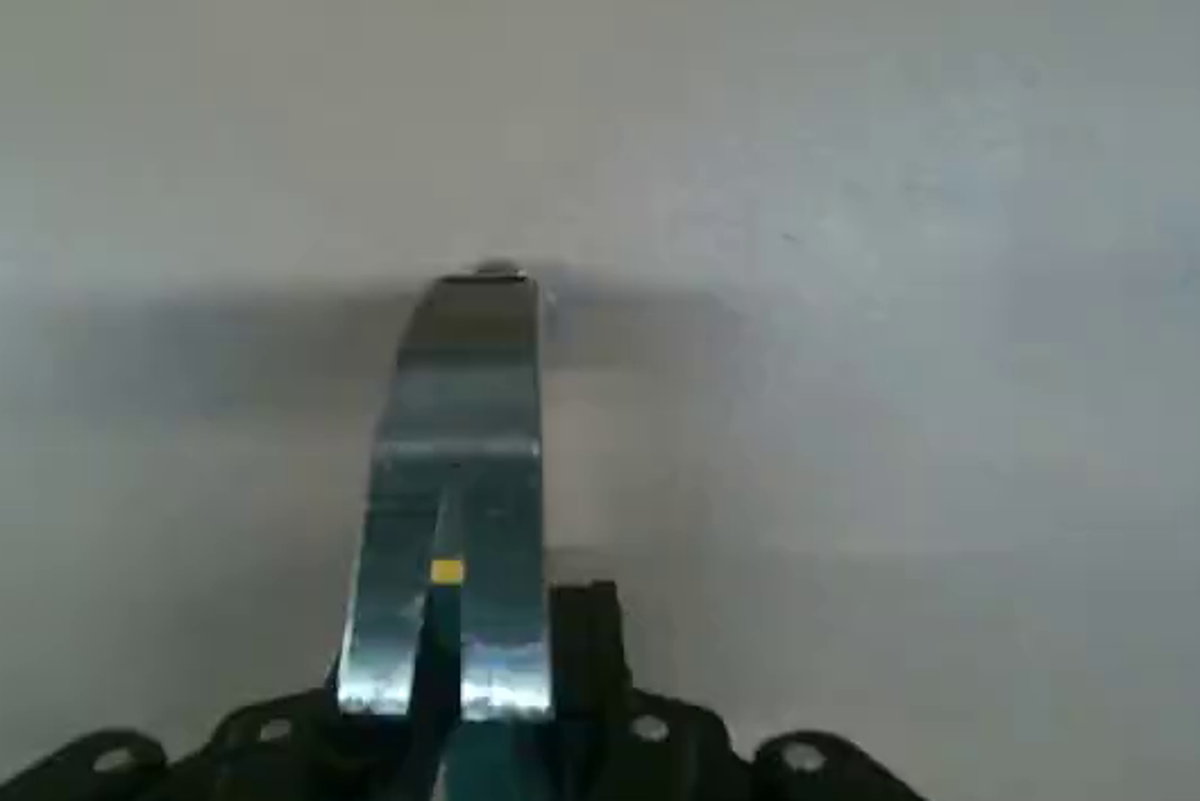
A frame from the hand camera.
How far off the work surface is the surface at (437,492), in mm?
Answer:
78 millimeters.
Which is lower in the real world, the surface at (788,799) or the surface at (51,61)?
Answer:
The surface at (51,61).
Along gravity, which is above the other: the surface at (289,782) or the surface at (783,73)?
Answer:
The surface at (289,782).
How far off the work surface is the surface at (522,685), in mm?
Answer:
90 millimeters.
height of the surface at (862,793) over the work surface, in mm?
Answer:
104 millimeters.
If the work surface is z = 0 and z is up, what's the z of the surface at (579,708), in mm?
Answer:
88 millimeters.
